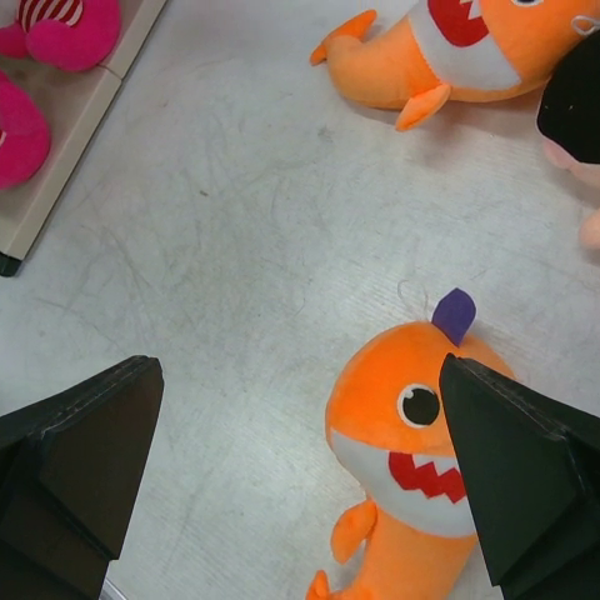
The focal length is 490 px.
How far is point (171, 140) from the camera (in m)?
0.505
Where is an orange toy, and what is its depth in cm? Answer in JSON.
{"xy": [466, 50], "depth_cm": 32.3}
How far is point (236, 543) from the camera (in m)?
0.392
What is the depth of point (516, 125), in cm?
37.7
